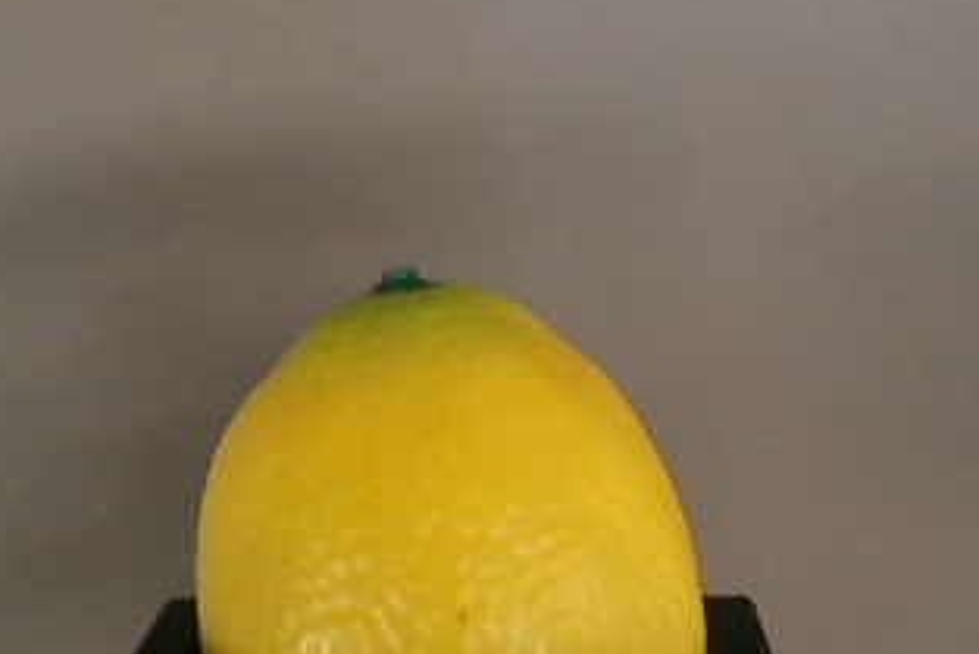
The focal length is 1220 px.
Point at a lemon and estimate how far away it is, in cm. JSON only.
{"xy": [451, 611], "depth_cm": 12.3}
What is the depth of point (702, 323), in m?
0.30
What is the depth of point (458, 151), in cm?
29.3
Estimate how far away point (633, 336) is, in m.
0.30
